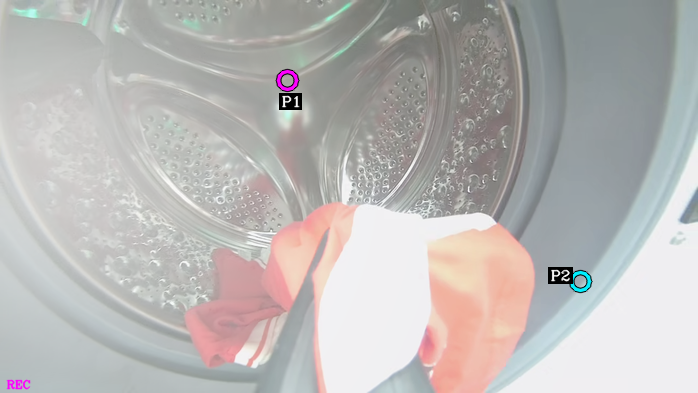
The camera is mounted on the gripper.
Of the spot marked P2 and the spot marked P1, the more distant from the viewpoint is the spot marked P1.
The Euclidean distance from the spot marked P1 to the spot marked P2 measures 39.7 centimetres.
